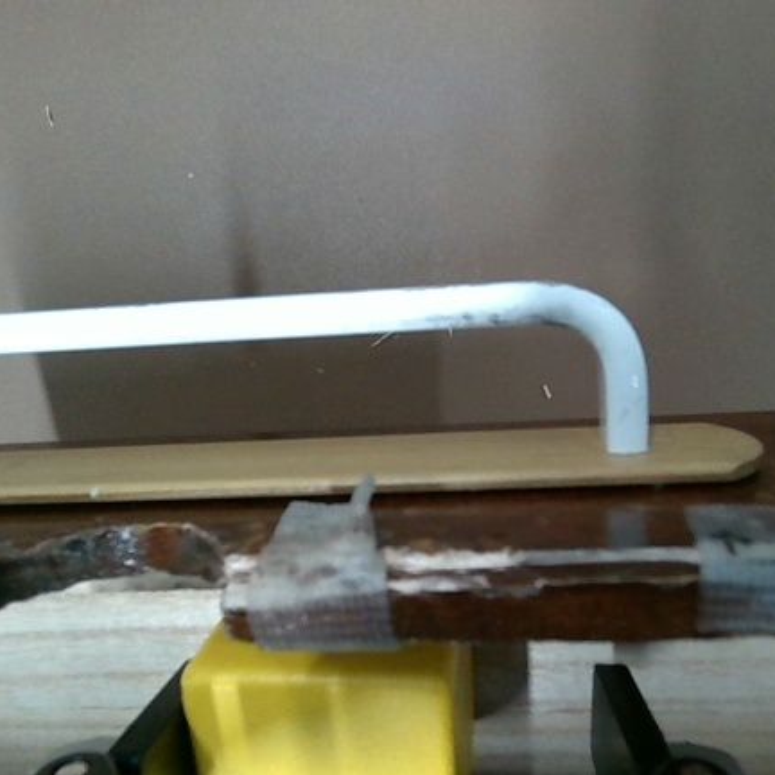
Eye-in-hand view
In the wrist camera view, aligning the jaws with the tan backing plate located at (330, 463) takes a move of one centimetre left and six centimetres up.
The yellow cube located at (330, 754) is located four centimetres from the end effector's fingertips.
